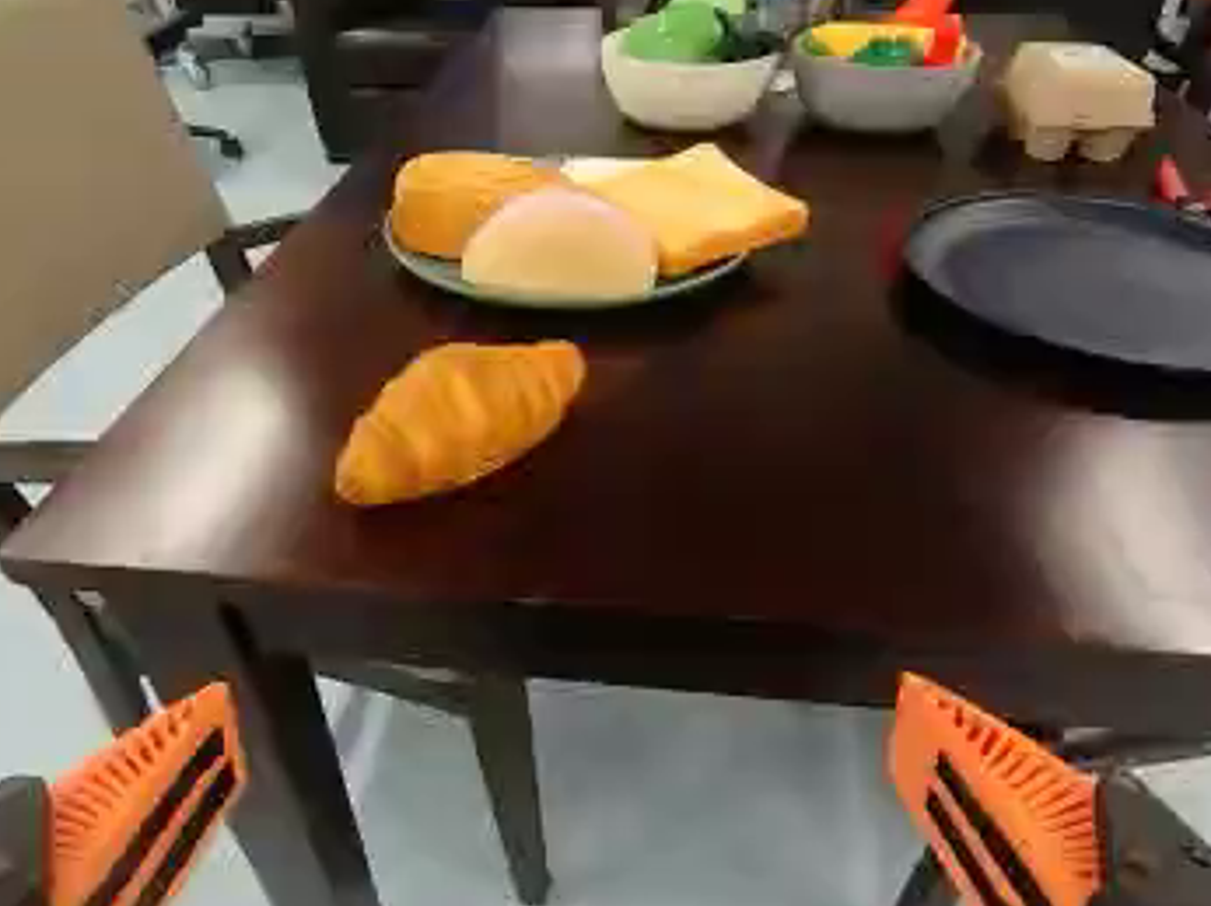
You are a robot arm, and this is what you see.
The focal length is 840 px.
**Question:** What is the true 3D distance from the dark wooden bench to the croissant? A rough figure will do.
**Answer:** 19 centimetres

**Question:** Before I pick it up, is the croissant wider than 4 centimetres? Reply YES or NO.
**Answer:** YES

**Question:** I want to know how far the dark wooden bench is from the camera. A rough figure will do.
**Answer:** 38 centimetres

